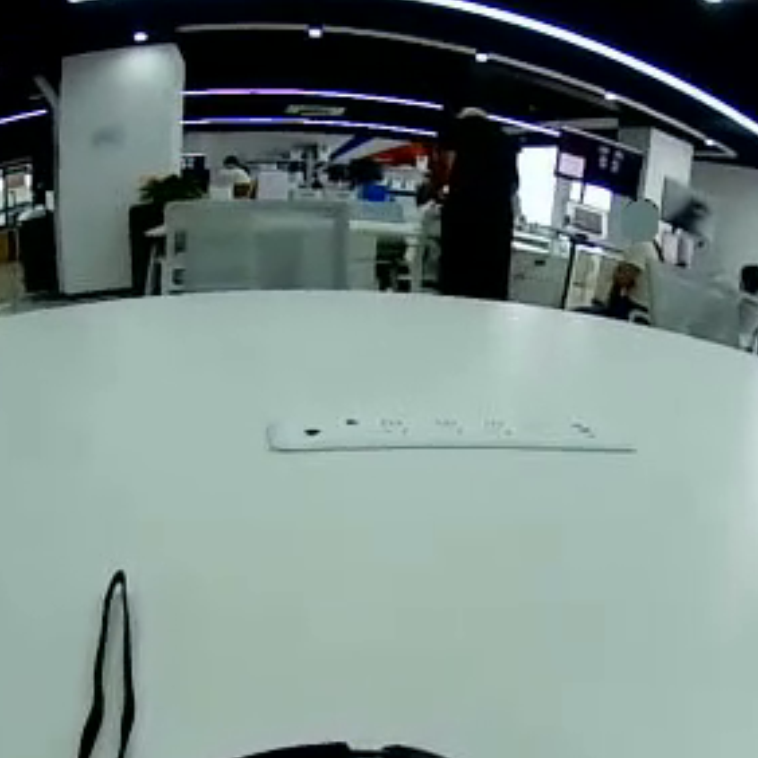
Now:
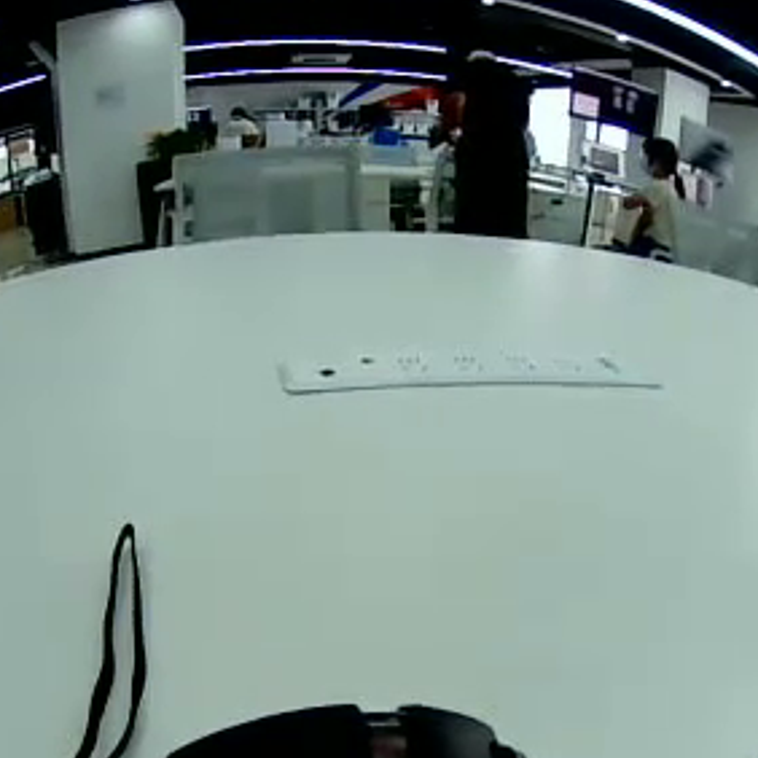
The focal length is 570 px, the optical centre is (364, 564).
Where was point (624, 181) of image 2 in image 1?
[607, 242]
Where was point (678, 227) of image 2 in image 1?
[657, 288]
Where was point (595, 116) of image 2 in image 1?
[580, 177]
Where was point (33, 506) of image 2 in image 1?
[25, 547]
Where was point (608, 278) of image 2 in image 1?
[587, 342]
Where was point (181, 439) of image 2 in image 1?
[170, 491]
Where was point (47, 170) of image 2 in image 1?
[41, 207]
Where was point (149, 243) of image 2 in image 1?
[137, 288]
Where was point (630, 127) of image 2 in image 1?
[614, 188]
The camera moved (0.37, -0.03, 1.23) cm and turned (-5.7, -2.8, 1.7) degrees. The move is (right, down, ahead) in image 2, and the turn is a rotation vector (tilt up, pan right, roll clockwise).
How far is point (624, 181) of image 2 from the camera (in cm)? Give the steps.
Match in image 1: (607, 242)
Lens distortion: too large to triangulate
Estimated depth ≈ 270.5 cm
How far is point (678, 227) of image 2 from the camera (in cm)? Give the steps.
Match in image 1: (657, 288)
Lens distortion: too large to triangulate
Estimated depth ≈ 103.1 cm
